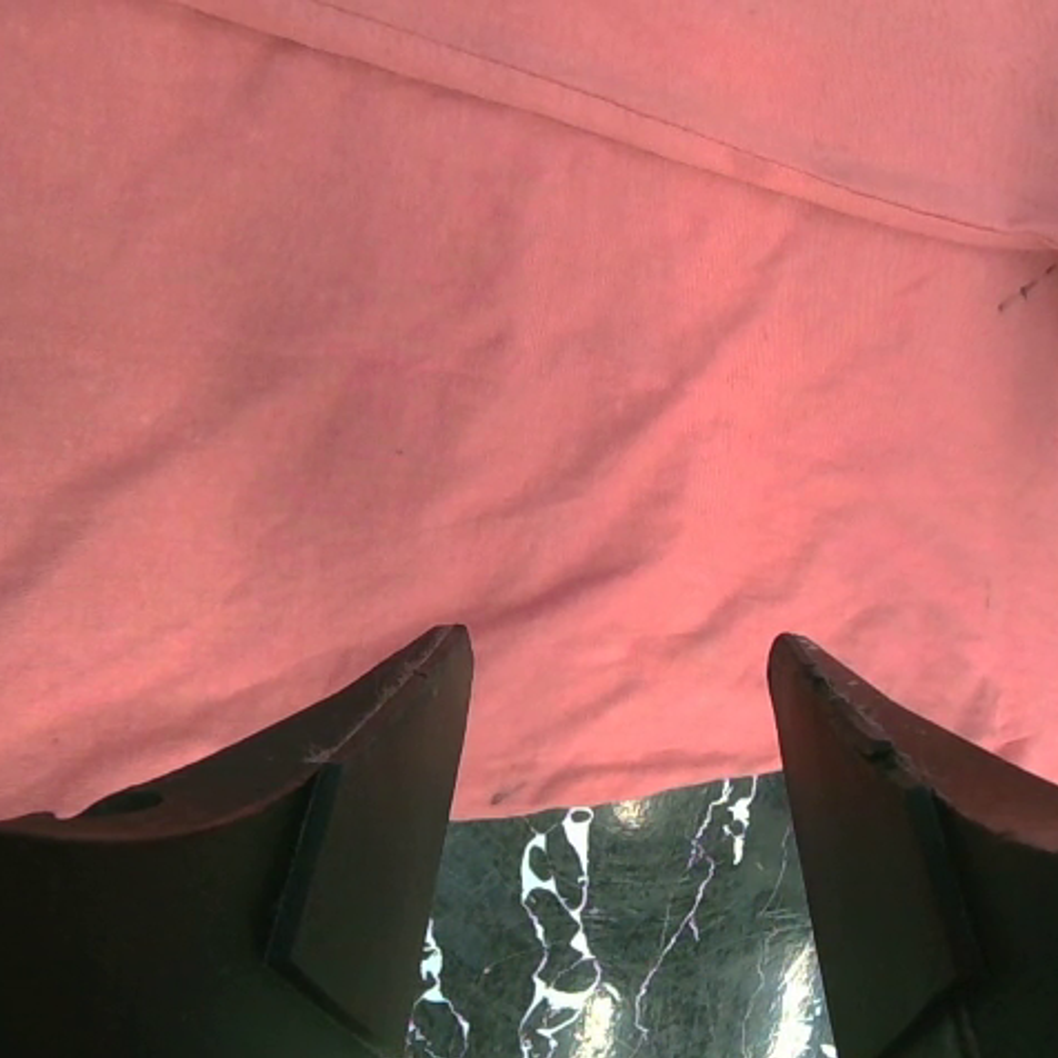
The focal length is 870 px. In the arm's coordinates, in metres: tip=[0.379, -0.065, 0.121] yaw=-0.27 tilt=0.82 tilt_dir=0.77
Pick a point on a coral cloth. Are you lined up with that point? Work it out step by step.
Coral cloth: at (634, 338)
Where the gripper would land if it went straight down: (440, 549)
Offset right in the image ≈ 0.059 m
Offset up in the image ≈ 0.059 m
Image right, in the arm's axes = (cos(yaw), sin(yaw)) = (cos(-0.27), sin(-0.27)) = (0.964, -0.267)
Image up, in the arm's axes = (-sin(yaw), cos(yaw)) = (0.267, 0.964)
Move = offset right × image right + offset up × image up = 0.059 × (0.964, -0.267) + 0.059 × (0.267, 0.964) = (0.073, 0.041) m
Goal = tip + move = (0.379, -0.065) + (0.073, 0.041) = (0.452, -0.024) m
Distance to move = √(0.073² + 0.041²) = 0.084 m
Lined up (within 0.02 m)? 0.084 ≥ 0.02, so no
